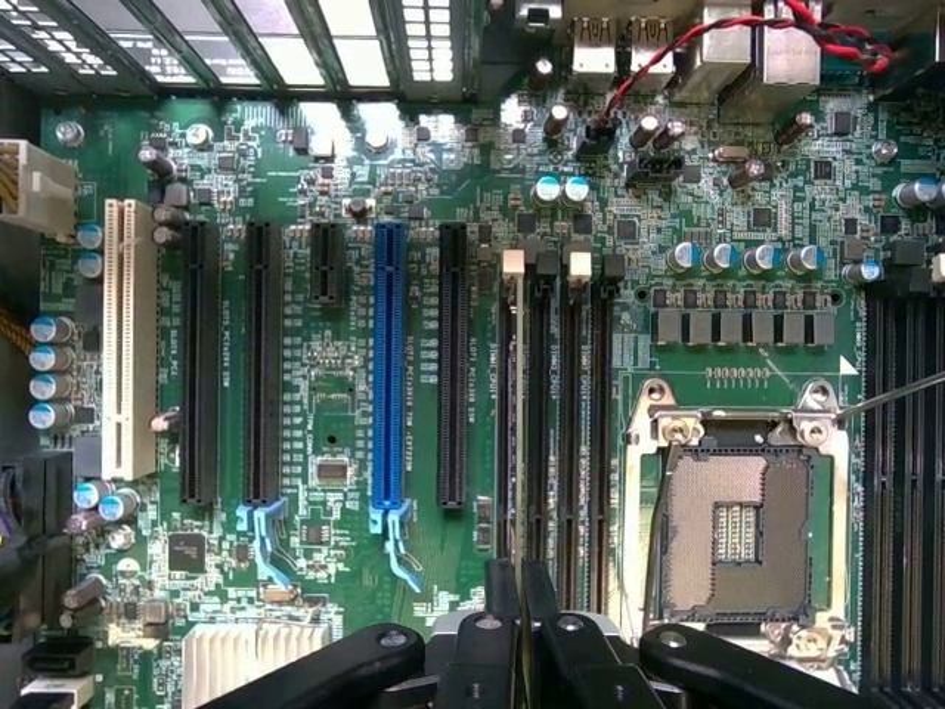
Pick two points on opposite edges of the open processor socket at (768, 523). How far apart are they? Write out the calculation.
Physical size ≈ 7.8 cm
Edges: (623, 522), (847, 524)
Size in the image = √((847 - 623)² + (524 - 522)²) = 224 px
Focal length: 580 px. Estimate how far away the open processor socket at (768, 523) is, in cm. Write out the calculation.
Distance from the camera = focal length × physical size / size in the image = 580 × 7.8 / 224 = 20.2 cm
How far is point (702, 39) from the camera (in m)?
0.17
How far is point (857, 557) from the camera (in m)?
0.20
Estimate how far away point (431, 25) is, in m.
0.15
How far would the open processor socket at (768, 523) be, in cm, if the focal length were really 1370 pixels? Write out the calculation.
Distance from the camera = focal length × physical size / size in the image = 1370 × 7.8 / 224 = 47.7 cm
